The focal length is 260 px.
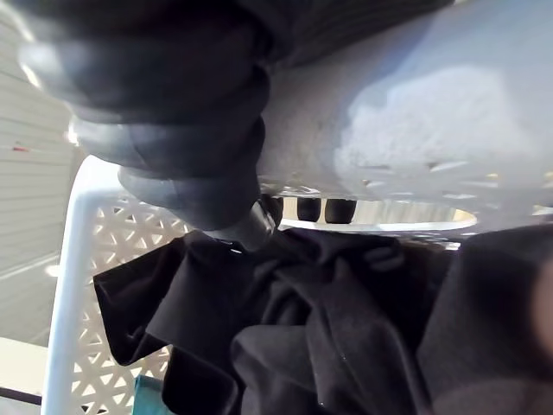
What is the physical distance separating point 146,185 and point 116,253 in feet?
0.402

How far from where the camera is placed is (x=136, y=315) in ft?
0.504

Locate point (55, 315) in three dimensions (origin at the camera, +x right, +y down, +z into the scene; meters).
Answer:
(-0.120, 0.055, 0.145)

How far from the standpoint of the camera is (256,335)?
0.443ft

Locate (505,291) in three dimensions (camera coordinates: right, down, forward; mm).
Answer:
(76, 24, 82)

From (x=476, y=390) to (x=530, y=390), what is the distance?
0.014 metres

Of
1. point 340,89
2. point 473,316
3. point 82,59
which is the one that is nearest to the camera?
point 82,59

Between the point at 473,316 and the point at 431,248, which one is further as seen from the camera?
the point at 431,248

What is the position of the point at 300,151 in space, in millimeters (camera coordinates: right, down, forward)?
(9, -19, 75)

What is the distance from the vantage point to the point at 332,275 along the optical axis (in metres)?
0.136

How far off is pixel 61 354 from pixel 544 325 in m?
0.218

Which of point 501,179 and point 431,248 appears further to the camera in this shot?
point 431,248

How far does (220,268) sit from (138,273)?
53 millimetres

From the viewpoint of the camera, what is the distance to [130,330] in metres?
0.152

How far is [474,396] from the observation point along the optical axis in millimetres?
80

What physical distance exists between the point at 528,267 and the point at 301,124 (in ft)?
0.276

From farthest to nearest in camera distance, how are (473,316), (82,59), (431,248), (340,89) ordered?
(431,248) → (473,316) → (340,89) → (82,59)

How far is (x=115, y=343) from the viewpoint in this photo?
150 mm

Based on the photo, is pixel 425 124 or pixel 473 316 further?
pixel 473 316

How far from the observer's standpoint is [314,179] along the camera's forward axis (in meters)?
0.083

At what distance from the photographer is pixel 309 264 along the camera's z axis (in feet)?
0.462

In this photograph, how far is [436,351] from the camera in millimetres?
89
